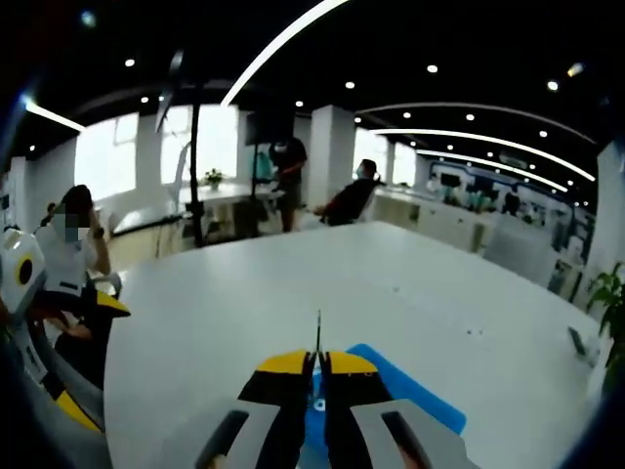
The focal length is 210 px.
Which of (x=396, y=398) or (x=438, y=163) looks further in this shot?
(x=438, y=163)

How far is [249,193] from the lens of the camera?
197.4 cm

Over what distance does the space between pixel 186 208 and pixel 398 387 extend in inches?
33.70

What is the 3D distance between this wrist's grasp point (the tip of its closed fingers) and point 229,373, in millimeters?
189

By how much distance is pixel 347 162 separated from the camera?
12.672 feet

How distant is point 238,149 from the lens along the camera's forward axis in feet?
12.316

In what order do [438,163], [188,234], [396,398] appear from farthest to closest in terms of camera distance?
[438,163] > [188,234] > [396,398]

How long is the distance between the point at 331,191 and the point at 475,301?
3.724 metres

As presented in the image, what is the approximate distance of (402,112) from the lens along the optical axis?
349.0 cm

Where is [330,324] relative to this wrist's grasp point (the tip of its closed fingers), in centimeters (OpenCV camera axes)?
(2.2, 7.0, 21.6)

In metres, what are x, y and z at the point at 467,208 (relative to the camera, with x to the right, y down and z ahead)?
(3.648, -0.965, 3.929)

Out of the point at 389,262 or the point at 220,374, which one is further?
the point at 389,262

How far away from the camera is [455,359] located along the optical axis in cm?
24.7

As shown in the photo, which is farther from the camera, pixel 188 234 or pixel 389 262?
pixel 188 234

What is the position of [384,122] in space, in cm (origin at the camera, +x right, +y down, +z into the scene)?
(154.4, -282.8, 383.3)

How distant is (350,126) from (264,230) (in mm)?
2812

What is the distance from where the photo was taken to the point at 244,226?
8.044 ft

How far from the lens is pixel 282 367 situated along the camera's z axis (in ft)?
0.258

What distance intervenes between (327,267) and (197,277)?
337 millimetres

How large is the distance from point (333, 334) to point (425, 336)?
0.166 metres

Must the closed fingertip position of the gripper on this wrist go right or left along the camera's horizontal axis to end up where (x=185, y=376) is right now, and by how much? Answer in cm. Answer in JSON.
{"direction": "left", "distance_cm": 18.2}

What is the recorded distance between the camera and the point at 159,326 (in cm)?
27.4

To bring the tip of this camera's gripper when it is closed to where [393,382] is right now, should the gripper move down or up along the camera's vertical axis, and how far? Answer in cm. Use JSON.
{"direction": "down", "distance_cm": 9.3}

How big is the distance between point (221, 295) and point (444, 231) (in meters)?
2.503

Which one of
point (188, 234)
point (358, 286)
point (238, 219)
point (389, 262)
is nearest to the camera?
point (358, 286)

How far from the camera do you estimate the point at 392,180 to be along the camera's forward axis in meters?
5.407

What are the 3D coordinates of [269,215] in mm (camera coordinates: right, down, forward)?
(-532, -382, 2316)
